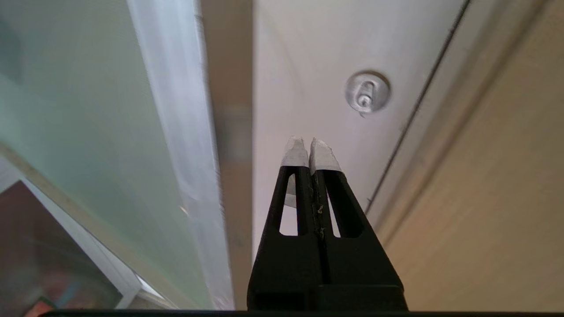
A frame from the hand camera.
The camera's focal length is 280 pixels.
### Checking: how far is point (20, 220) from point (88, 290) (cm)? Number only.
36.0

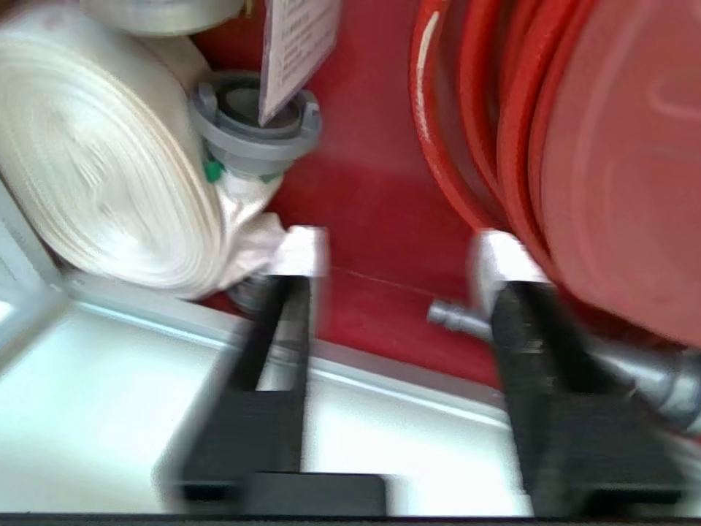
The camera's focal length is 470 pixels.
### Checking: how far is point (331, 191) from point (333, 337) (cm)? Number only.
17.6

